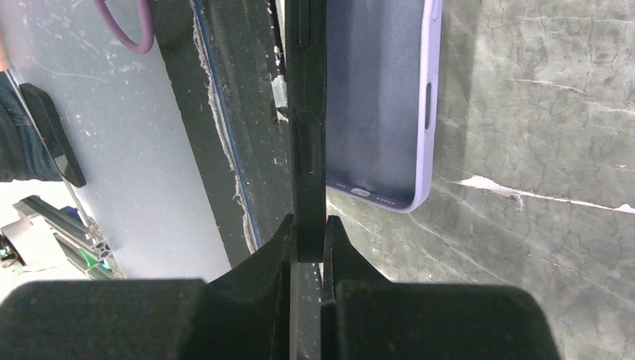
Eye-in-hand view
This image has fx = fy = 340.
Tell which is farther away: the spot at pixel (283, 79) or the spot at pixel (566, 257). Reply in plain English.
The spot at pixel (283, 79) is deeper.
Depth reading at the spot at pixel (394, 132)? Use cm. Reply in plain English.
I'd say 17.0 cm.
How far apart, point to point, are the spot at pixel (56, 55) and the spot at pixel (283, 79)? Use cm. Reply in plain English.
About 33.4 cm.
Okay, the spot at pixel (542, 19) versus the spot at pixel (56, 55): which one's closer to the camera? Reply in plain English.
The closer one is the spot at pixel (542, 19).
Please report the distance between the lens and the spot at pixel (499, 98). Use cm. Reply in plain English.
It's about 14.2 cm away.
